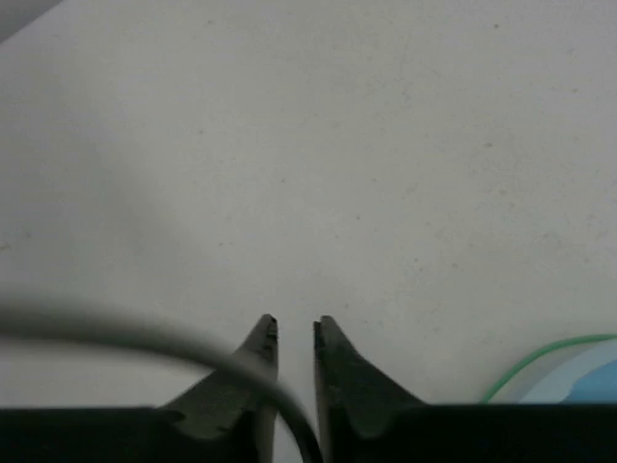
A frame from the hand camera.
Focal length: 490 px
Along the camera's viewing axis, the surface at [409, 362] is 25 cm out.
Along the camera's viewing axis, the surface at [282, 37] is 39 cm out.
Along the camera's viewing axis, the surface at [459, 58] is 34 cm out.
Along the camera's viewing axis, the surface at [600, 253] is 25 cm out.
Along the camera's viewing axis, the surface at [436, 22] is 36 cm out.
